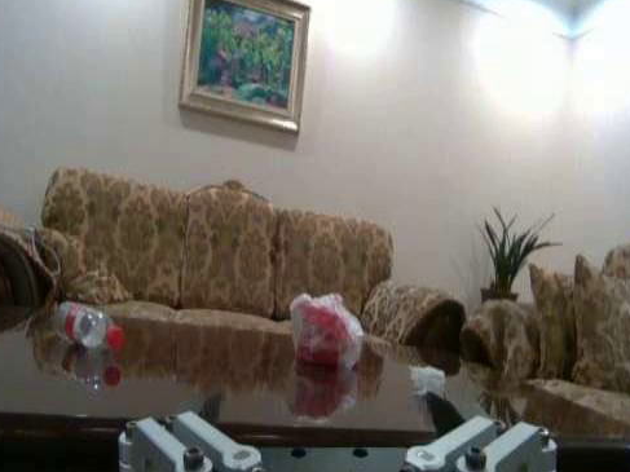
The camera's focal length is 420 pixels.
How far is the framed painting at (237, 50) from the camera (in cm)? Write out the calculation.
Real size ~ 79.6 cm
Edges: (185, 45), (305, 58)
Size in pixels = sqrt((305 - 185)**2 + (58 - 45)**2) = 121 px
Depth = focal length * real size / size in pixels = 420 * 79.6 / 121 = 276.3 cm
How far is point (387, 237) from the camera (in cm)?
273.0
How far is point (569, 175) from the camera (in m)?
3.32
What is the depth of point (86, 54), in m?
2.56
